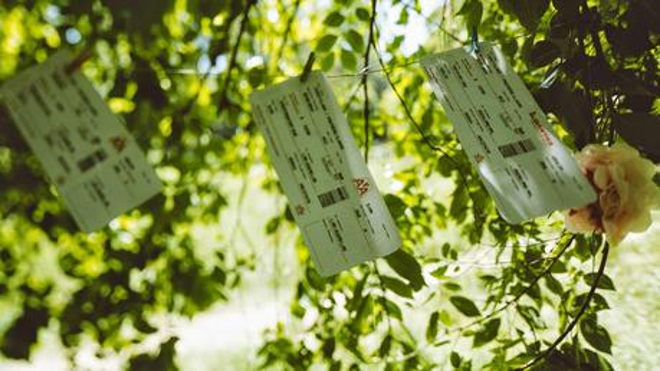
I need the length of the hanging paper card at (324,174). -> 18.2 cm.
width of the green leaf at (406,268)? -> 2.6 cm or so.
Check whether the width of the hanging paper card at (324,174) is under 5 cm. Return a boolean. -> false
Measure the straight-line distance from the green leaf at (406,268) to the hanging paper card at (324,174). -> About 22.2 cm.
Please tell me the depth of the green leaf at (406,268) as seen from the camera. -> The depth is 84.2 cm.
